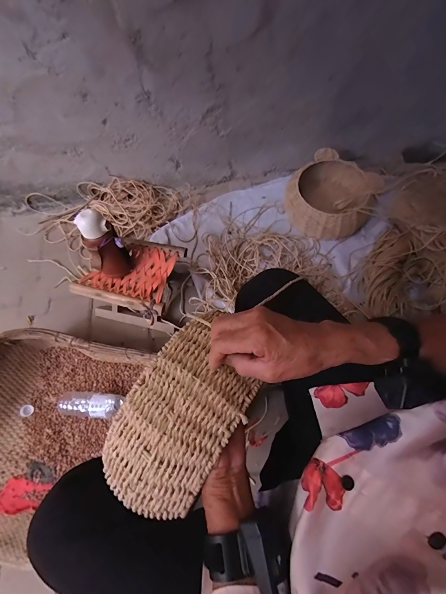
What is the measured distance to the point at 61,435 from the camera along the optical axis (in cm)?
80.1

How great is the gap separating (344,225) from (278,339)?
90.3 cm

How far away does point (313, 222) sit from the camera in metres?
1.012

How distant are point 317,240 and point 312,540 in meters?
0.987

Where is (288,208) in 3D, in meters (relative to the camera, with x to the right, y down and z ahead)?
(0.252, -0.342, 1.078)

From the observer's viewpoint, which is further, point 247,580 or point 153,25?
point 153,25

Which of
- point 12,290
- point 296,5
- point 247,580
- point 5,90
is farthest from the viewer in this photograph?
point 12,290

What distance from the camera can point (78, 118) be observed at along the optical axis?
0.887 metres

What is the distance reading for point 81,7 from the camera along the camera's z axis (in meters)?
0.664

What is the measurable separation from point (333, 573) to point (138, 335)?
802mm

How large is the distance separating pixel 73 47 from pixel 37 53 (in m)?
0.095

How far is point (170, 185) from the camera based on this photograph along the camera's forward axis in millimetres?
1185

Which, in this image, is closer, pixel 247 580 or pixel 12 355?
pixel 247 580

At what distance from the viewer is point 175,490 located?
12.08 inches

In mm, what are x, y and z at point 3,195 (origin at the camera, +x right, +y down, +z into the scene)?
(-871, -403, 1111)

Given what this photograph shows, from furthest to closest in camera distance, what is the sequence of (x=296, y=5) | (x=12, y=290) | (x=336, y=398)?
(x=12, y=290) > (x=296, y=5) > (x=336, y=398)

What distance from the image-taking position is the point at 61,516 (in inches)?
13.55

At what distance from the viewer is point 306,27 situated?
2.520 ft

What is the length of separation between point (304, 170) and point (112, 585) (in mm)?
1271

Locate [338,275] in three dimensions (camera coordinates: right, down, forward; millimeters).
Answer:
(418, -76, 1013)

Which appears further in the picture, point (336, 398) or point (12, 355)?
point (12, 355)

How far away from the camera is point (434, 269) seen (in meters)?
0.884

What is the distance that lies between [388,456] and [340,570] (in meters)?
0.106
